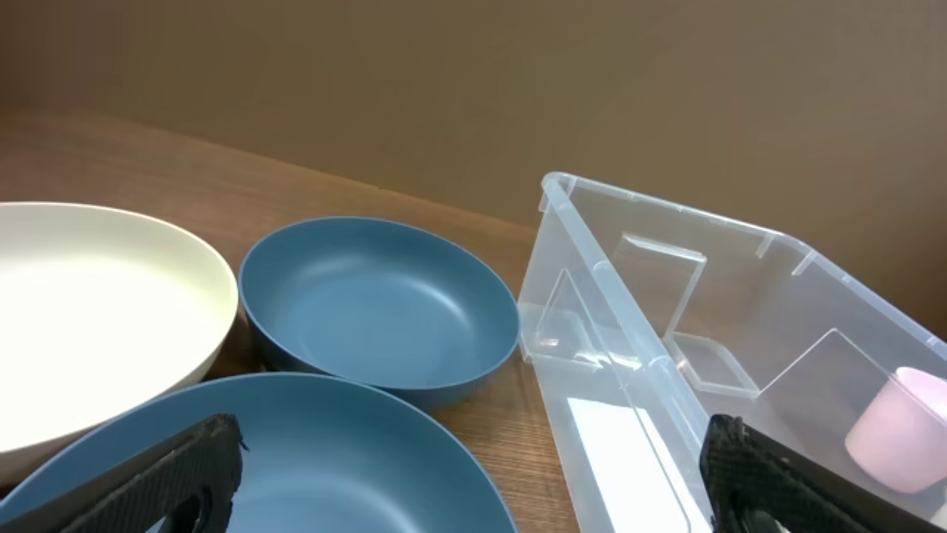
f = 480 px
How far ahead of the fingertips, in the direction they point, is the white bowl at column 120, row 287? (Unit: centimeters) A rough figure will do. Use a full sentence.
Measured along the approach axis, the fingertips are short of the white bowl at column 120, row 287 by 22 centimeters.
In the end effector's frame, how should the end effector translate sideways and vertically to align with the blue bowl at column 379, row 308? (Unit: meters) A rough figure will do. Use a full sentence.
The sideways and vertical offset from the gripper's axis to the blue bowl at column 379, row 308 is 0.08 meters to the left and 0.13 meters down.
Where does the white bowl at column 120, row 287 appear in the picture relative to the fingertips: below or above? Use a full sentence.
In the picture, the white bowl at column 120, row 287 is above the fingertips.
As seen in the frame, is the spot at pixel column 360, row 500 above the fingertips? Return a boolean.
False.
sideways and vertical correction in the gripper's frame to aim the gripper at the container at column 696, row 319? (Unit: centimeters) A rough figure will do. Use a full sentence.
The sideways and vertical offset from the gripper's axis to the container at column 696, row 319 is 21 centimeters to the right and 18 centimeters down.
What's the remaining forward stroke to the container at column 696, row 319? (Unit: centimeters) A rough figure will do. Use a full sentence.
The forward offset of the container at column 696, row 319 from the gripper's fingertips along the tool axis is 33 centimeters.
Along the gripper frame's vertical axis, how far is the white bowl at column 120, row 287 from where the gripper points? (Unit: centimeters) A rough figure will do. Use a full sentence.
The up/down move of the end effector in its own frame that lines it up with the white bowl at column 120, row 287 is 9 centimeters down.
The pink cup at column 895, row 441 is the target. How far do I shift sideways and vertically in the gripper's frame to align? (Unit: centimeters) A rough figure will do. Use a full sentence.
The alignment correction needed for the pink cup at column 895, row 441 in the gripper's frame is 28 centimeters to the right and 17 centimeters down.
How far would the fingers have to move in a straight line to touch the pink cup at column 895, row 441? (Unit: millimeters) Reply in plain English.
Straight-line range from the fingertips to the pink cup at column 895, row 441: 367 millimeters.
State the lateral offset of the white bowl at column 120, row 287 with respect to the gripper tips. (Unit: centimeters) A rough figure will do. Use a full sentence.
The left/right displacement of the white bowl at column 120, row 287 relative to the tool tip is 25 centimeters to the left.
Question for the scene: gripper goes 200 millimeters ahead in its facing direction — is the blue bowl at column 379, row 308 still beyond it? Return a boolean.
true
